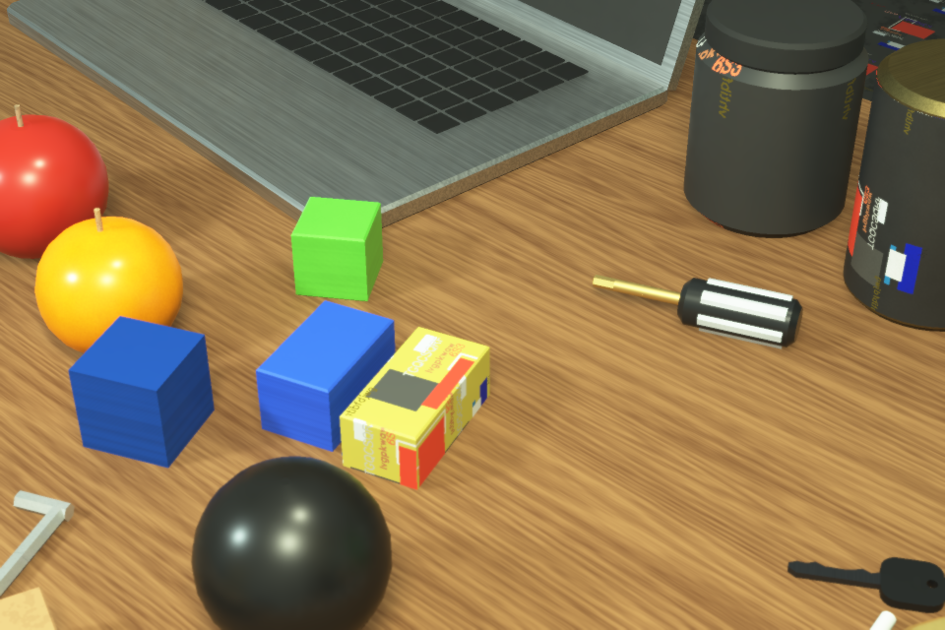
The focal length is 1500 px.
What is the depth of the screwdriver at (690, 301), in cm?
66.5
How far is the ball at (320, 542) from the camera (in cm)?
48.7
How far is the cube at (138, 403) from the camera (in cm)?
59.1
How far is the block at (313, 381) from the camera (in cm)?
63.1
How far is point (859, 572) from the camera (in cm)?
53.9
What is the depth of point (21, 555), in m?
0.542
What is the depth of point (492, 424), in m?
0.612
